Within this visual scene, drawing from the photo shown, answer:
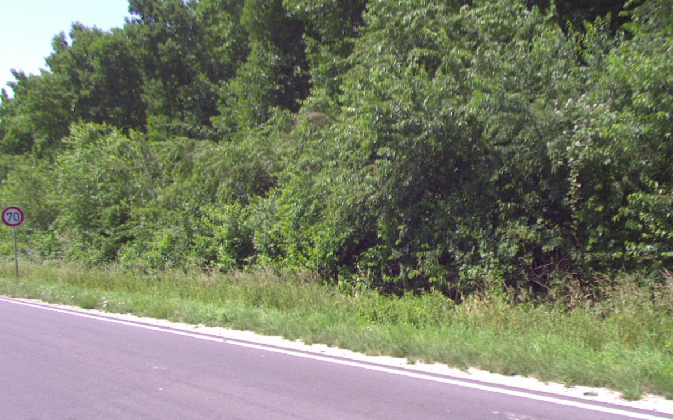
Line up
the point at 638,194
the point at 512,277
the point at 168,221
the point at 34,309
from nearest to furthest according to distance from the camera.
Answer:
1. the point at 638,194
2. the point at 512,277
3. the point at 34,309
4. the point at 168,221

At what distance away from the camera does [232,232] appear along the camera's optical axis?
17833mm

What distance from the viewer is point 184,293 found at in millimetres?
14509

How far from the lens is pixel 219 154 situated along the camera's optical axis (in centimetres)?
2005

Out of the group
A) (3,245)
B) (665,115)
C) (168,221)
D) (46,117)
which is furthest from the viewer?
(46,117)

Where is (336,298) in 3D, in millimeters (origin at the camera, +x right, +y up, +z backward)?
(-2, -1715, -11149)

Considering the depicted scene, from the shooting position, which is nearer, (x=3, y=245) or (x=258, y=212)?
(x=258, y=212)

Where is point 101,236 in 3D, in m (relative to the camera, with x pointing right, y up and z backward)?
(-11.10, -1.23, -27.38)

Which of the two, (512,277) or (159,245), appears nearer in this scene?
(512,277)

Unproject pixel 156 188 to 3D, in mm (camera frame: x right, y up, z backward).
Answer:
(-8330, 959, -26809)

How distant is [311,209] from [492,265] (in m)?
5.11

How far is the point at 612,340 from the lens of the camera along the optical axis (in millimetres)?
7272

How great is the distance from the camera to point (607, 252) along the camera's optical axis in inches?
408

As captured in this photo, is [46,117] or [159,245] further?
[46,117]

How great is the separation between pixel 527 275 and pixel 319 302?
13.7 feet

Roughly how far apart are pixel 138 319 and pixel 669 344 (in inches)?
381

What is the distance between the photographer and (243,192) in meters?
21.5

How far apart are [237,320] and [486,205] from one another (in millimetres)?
5791

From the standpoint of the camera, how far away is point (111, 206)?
83.1 ft

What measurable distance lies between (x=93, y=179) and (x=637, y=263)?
23.6 metres

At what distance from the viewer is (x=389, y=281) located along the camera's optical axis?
13052 millimetres

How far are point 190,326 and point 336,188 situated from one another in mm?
6512

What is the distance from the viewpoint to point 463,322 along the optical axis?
29.9 ft
